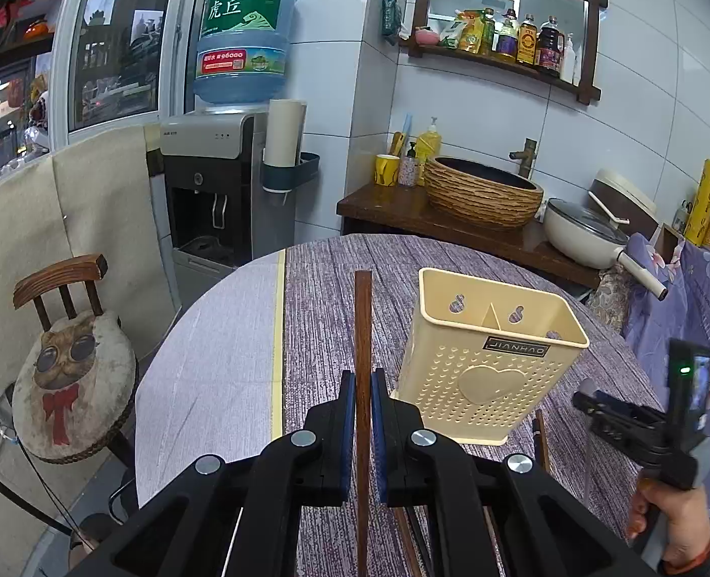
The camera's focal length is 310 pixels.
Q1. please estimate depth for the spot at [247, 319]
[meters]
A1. Approx. 0.402 meters

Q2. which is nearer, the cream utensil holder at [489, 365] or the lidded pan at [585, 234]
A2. The cream utensil holder

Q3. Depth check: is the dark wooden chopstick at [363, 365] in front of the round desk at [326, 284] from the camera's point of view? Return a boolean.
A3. True

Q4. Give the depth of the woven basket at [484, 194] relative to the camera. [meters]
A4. Approx. 0.731 meters

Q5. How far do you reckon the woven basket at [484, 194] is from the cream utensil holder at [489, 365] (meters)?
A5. Approx. 0.648 meters

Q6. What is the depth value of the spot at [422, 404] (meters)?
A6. Approx. 0.250 meters

